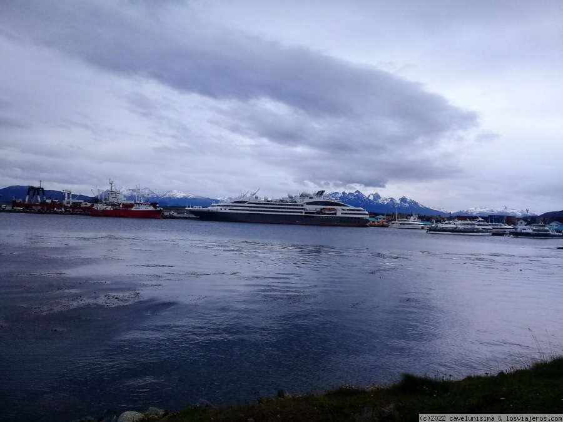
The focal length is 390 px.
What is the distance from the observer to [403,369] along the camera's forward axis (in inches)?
457

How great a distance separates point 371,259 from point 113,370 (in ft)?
116

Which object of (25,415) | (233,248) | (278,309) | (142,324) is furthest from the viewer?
(233,248)

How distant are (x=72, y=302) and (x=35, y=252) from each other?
20171 millimetres

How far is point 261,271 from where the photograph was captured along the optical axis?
3019 centimetres

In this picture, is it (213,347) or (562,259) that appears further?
(562,259)

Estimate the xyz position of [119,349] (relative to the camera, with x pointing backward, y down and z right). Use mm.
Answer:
(-12461, 4391, -5133)

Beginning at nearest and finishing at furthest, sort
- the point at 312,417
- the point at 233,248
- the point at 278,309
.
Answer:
the point at 312,417, the point at 278,309, the point at 233,248

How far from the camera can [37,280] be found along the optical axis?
22.3m

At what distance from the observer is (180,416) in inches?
312

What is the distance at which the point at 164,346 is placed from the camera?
1286 centimetres

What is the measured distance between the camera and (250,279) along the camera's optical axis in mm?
26094

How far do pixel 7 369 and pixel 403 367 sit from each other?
11.1 metres

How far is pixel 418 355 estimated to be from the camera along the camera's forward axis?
42.2 feet

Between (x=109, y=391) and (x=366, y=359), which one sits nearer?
(x=109, y=391)

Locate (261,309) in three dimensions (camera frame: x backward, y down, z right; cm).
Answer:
(-1820, 454, -91)

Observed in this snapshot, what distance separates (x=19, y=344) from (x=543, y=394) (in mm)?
13997

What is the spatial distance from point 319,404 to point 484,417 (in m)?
2.85

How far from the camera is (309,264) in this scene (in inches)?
1425

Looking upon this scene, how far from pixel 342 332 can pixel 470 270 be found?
26.2 metres

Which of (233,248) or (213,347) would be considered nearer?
(213,347)

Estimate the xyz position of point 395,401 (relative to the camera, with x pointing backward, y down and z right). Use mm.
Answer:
(-7258, 3514, 2103)

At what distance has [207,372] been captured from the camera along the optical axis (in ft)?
36.1
